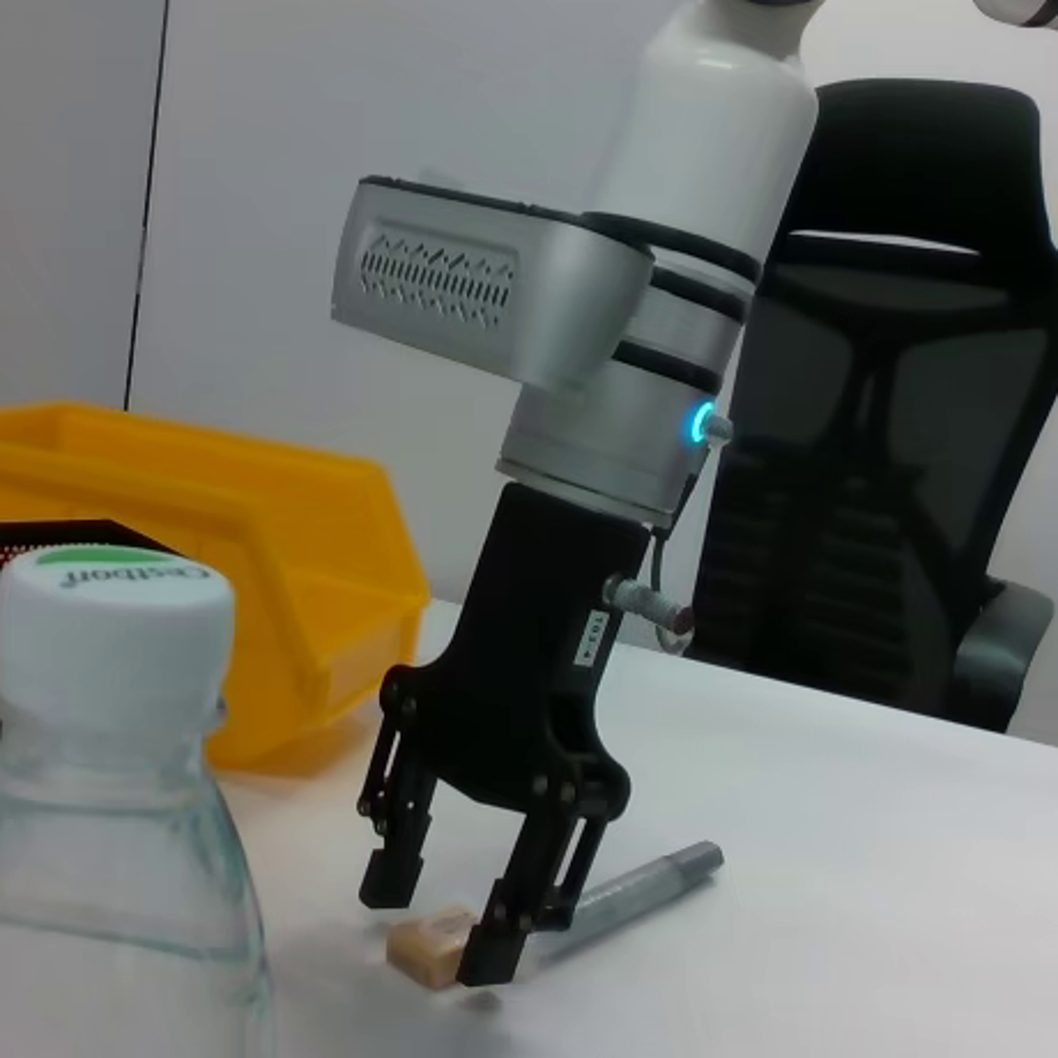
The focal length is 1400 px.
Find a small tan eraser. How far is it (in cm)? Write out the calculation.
Pixel: (426, 946)
Endpoints: (386, 932), (462, 953)
Size in the image = sqrt((462 - 386)^2 + (953 - 932)^2) = 79 px
True size: about 2.5 cm
Distance = focal length * true size / size in the image = 1400 * 2.5 / 79 = 44.3 cm
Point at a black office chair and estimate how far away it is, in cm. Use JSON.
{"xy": [914, 389], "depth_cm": 172.7}
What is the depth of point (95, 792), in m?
0.183
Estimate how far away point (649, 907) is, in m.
0.503
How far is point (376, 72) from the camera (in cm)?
88.1
